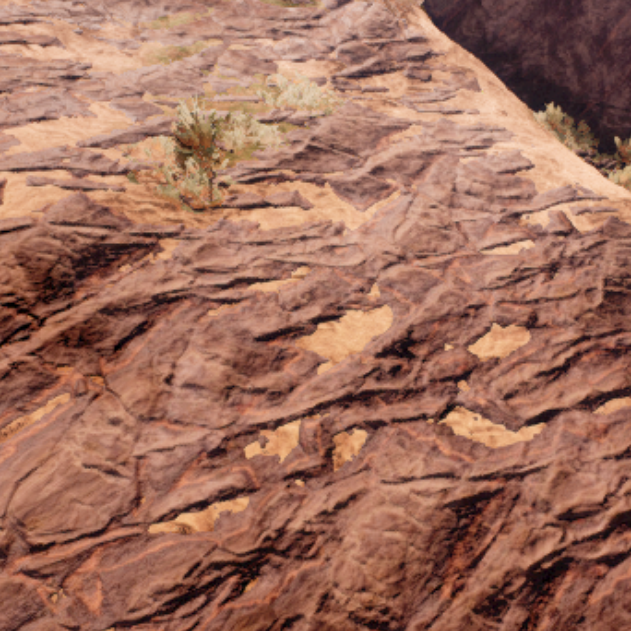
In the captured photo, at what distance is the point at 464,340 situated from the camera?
14.4ft

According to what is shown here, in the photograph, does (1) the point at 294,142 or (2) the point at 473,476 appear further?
(1) the point at 294,142

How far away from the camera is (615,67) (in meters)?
10.0

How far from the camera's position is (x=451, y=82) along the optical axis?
7.65m

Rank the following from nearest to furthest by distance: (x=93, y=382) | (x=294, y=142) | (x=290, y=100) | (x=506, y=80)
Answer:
1. (x=93, y=382)
2. (x=294, y=142)
3. (x=290, y=100)
4. (x=506, y=80)

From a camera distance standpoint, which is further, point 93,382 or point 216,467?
point 93,382

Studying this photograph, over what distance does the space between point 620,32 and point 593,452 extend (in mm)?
9233

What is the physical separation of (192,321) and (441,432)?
187cm

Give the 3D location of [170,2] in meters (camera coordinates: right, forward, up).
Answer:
(-1.66, 7.49, 3.65)

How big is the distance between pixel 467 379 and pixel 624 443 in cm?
115

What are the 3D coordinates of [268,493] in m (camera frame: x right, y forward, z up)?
(-0.27, 3.47, -1.06)

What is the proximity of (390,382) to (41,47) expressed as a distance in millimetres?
4847

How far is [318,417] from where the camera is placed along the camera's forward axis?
384 centimetres

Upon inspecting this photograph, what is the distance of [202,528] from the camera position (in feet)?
10.9

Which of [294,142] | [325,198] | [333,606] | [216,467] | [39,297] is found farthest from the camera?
[294,142]

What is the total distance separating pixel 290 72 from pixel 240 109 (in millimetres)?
1236

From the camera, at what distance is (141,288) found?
4.33 m

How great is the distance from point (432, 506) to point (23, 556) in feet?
7.40

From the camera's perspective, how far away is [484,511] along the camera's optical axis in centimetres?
349

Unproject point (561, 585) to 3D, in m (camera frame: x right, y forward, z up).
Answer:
(1.45, 3.22, -1.59)

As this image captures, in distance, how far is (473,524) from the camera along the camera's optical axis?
3.43 meters

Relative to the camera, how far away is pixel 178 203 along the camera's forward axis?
494 centimetres

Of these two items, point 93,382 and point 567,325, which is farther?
point 567,325
